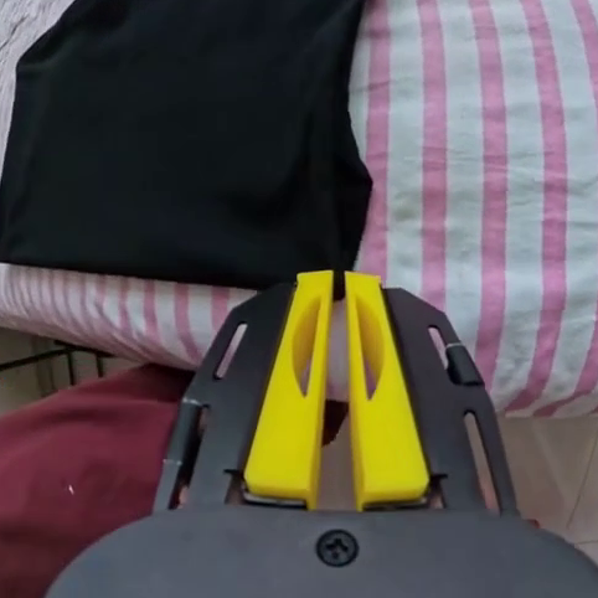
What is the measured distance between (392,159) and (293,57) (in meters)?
0.11

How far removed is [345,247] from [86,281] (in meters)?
0.28

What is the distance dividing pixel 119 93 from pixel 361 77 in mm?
251

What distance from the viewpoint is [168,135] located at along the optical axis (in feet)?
0.88

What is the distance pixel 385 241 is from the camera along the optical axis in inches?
8.67

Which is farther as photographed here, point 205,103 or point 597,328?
point 205,103

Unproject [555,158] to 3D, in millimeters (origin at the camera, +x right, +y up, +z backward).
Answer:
(156, 86, -165)

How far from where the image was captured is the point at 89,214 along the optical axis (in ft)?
1.02

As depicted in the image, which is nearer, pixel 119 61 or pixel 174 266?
pixel 174 266

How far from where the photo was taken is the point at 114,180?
0.975ft

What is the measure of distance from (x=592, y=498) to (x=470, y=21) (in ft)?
4.26

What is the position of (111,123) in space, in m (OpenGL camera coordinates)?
(-0.197, 0.174, -0.301)

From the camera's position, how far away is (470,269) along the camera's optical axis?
20.0cm

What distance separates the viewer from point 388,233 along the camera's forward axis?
0.22 meters

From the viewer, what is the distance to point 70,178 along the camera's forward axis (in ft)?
1.08

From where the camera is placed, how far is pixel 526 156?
0.17 meters

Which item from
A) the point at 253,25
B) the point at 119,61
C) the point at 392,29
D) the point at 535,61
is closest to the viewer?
the point at 535,61

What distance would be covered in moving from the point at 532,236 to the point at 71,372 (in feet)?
5.74

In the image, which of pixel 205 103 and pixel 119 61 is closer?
pixel 205 103

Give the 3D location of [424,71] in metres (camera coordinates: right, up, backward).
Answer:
(0.082, 0.155, -0.194)

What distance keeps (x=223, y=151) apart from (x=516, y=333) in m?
0.24

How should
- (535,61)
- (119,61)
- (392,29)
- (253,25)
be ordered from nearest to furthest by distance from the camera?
1. (535,61)
2. (392,29)
3. (253,25)
4. (119,61)

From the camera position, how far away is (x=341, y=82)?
0.21 meters
